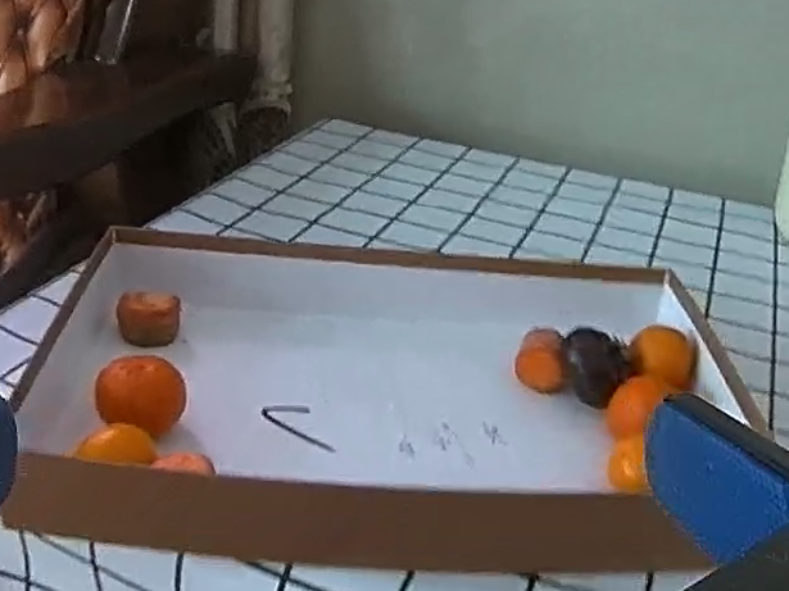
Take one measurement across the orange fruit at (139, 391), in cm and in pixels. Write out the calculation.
Actual span ≈ 4.2 cm
Edge pixels: (96, 379), (184, 405)
Span in the image = √((184 − 96)² + (405 − 379)²) = 92 px
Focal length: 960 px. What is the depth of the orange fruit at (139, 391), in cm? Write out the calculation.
Depth = focal length × actual span / span in the image = 960 × 4.2 / 92 = 43.8 cm
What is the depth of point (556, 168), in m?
0.834
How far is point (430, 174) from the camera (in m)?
0.797
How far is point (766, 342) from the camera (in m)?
0.550
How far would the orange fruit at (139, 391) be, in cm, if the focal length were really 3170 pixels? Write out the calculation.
Depth = focal length × actual span / span in the image = 3170 × 4.2 / 92 = 144.7 cm
